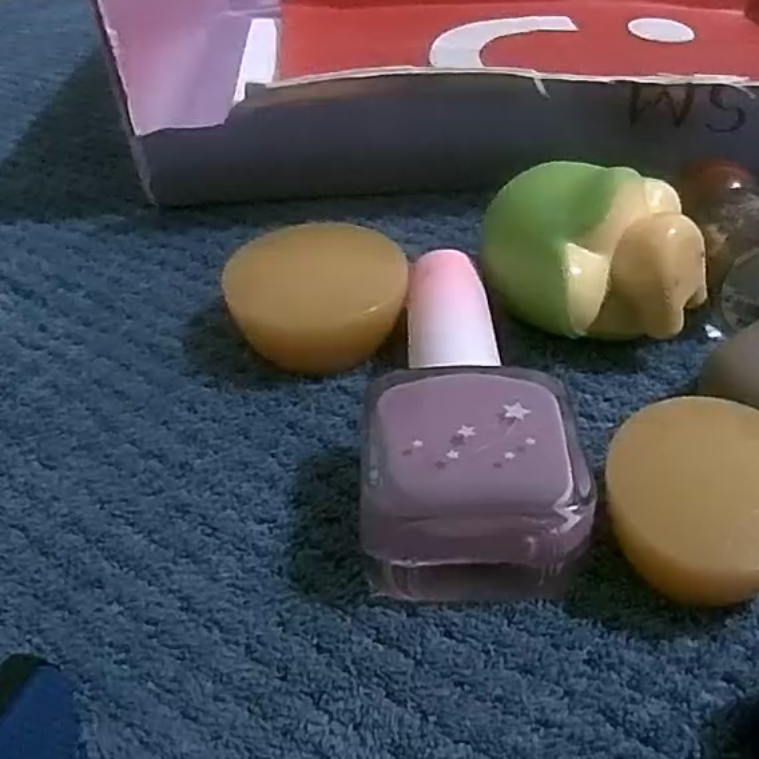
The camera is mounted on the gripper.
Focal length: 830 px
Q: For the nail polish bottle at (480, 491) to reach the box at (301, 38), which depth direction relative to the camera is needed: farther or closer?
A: Farther.
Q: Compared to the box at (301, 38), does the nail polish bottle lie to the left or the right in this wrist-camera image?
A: Right.
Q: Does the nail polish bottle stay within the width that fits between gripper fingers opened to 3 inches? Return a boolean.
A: True
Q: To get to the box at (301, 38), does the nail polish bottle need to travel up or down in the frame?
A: Up.
